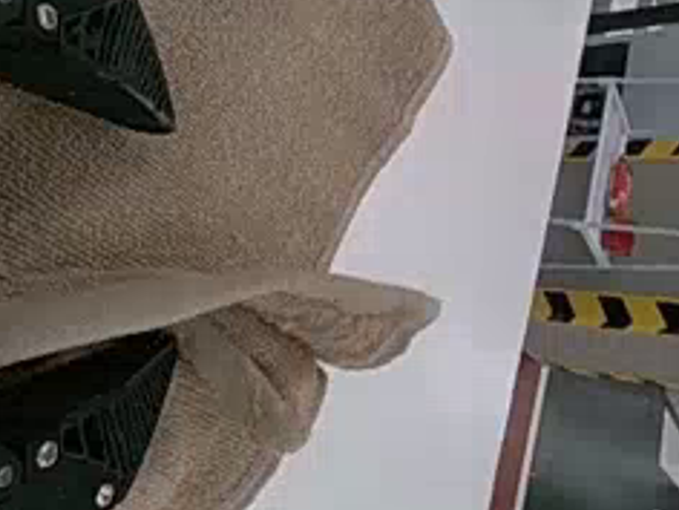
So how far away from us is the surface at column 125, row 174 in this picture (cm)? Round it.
About 23 centimetres.

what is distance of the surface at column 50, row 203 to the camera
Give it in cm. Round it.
About 21 centimetres.

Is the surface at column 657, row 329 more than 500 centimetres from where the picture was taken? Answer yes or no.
No.

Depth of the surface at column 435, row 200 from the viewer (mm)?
About 398 millimetres.

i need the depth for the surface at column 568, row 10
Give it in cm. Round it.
About 57 centimetres.

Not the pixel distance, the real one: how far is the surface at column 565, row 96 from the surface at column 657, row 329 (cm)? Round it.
About 165 centimetres.

